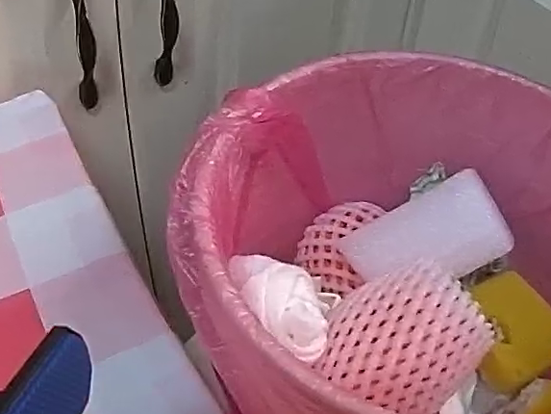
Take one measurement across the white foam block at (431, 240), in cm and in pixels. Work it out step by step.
Real size ≈ 8.3 cm
Endpoints: (364, 278), (495, 206)
Size in pixels = √((495 − 364)² + (278 − 206)²) = 149 px
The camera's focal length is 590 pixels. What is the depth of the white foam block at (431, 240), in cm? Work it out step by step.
Distance from the camera = focal length × real size ÷ size in pixels = 590 × 8.3 ÷ 149 = 32.9 cm
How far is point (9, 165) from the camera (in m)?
0.327
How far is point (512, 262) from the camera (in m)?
0.381
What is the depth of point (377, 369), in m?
0.263
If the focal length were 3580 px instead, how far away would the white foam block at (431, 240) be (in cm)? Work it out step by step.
Distance from the camera = focal length × real size ÷ size in pixels = 3580 × 8.3 ÷ 149 = 199.4 cm
